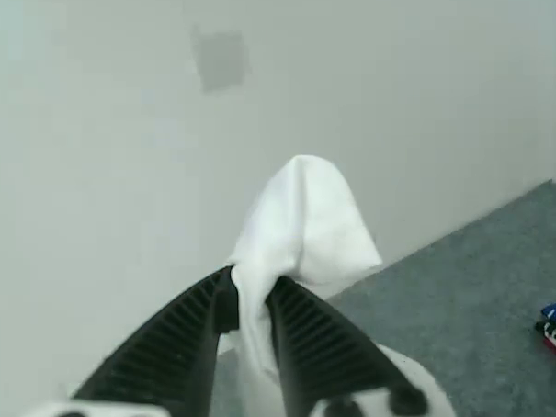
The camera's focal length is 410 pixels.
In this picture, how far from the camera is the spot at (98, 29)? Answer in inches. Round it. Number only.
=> 16
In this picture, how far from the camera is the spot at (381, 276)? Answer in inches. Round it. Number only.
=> 25
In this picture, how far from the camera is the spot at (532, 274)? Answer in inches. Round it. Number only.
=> 22
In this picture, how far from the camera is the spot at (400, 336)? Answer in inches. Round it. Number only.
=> 20
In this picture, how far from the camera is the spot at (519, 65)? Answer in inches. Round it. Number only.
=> 26
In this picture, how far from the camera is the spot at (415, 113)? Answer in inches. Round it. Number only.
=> 23
